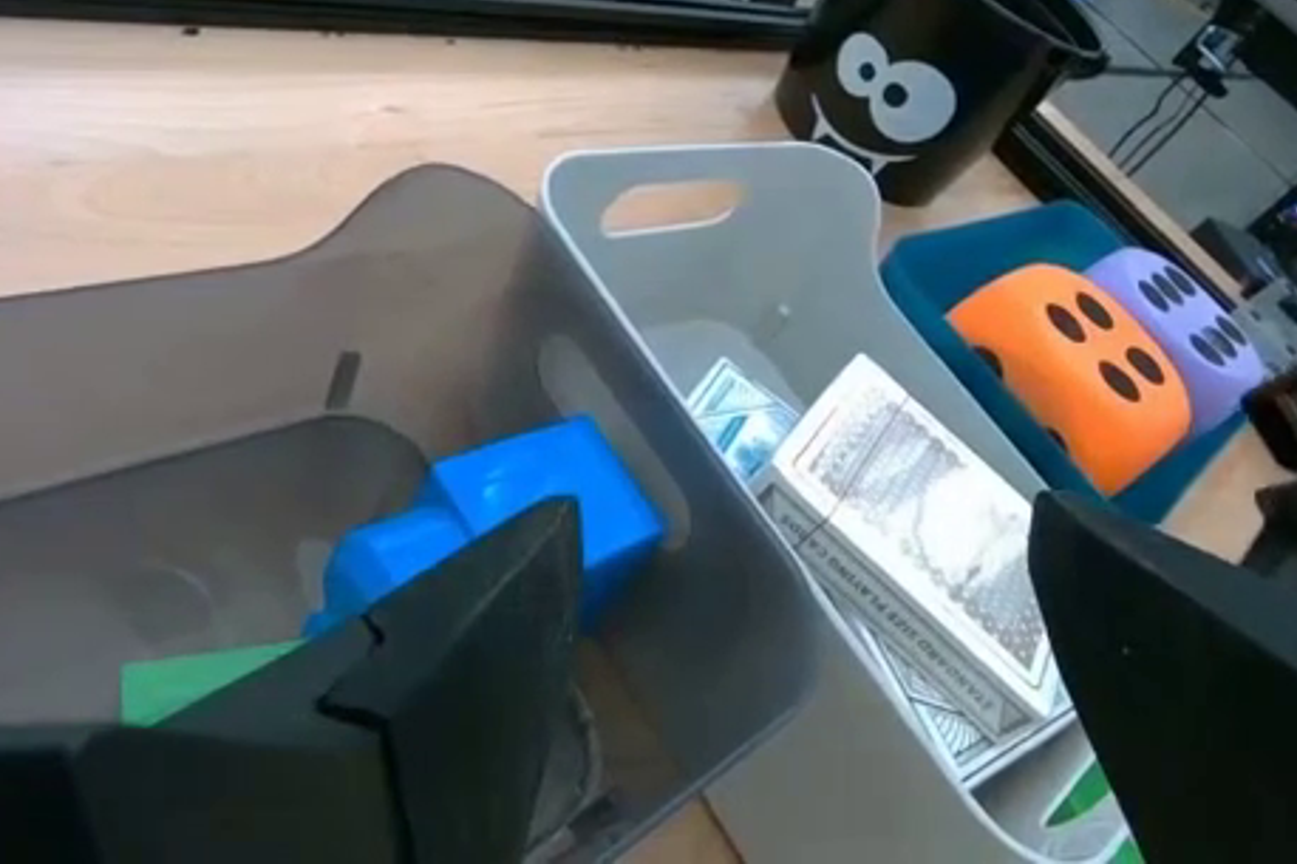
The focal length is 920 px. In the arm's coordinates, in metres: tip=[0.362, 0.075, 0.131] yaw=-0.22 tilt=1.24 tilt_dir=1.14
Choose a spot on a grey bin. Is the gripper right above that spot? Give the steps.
Grey bin: pixel (140, 383)
Going straight down, the gripper lands: below the picture
Gap right in the picture: about -0.091 m
Gap up in the picture: about 0.075 m
Picture right, in the arm's axes = (cos(yaw), sin(yaw)) = (cos(-0.22), sin(-0.22)) = (0.976, -0.218)
Picture up, in the arm's axes = (-sin(yaw), cos(yaw)) = (0.218, 0.976)
Move = gap right * picture right + gap up * picture up = -0.091 * (0.976, -0.218) + 0.075 * (0.218, 0.976) = (-0.072, 0.093) m
New position = tip + move = (0.362, 0.075) + (-0.072, 0.093) = (0.290, 0.168) m
Distance to move = sqrt((-0.072)^2 + 0.093^2) = 0.118 m
Lined up (within 0.02 m)? 0.118 >= 0.02, so no
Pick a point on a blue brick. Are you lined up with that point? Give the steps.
Blue brick: pixel (519, 474)
Going straight down, the gripper lands: below the picture
Gap right in the picture: about -0.016 m
Gap up in the picture: about 0.052 m
Picture right, in the arm's axes = (cos(yaw), sin(yaw)) = (cos(-0.22), sin(-0.22)) = (0.976, -0.218)
Picture up, in the arm's axes = (-sin(yaw), cos(yaw)) = (0.218, 0.976)
Move = gap right * picture right + gap up * picture up = -0.016 * (0.976, -0.218) + 0.052 * (0.218, 0.976) = (-0.004, 0.054) m
New position = tip + move = (0.362, 0.075) + (-0.004, 0.054) = (0.358, 0.129) m
Distance to move = sqrt((-0.004)^2 + 0.054^2) = 0.054 m
Lined up (within 0.02 m)? 0.054 >= 0.02, so no
